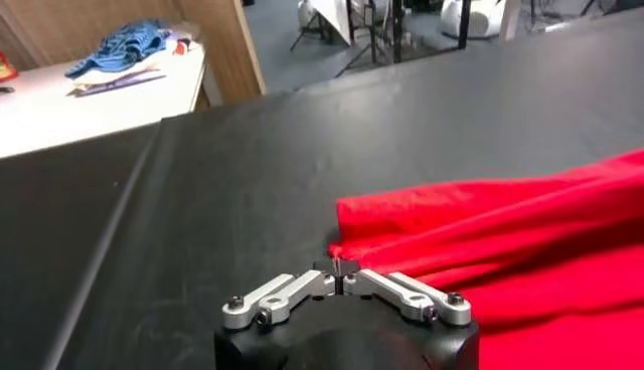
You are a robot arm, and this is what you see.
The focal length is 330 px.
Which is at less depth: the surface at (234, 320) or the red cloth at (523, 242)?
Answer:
the surface at (234, 320)
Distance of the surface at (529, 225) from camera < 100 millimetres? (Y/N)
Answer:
N
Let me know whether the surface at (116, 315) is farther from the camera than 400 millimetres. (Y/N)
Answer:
N
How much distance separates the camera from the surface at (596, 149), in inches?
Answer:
14 inches
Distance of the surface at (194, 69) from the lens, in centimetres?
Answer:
78 centimetres
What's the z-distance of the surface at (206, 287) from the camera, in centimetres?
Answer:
29 centimetres
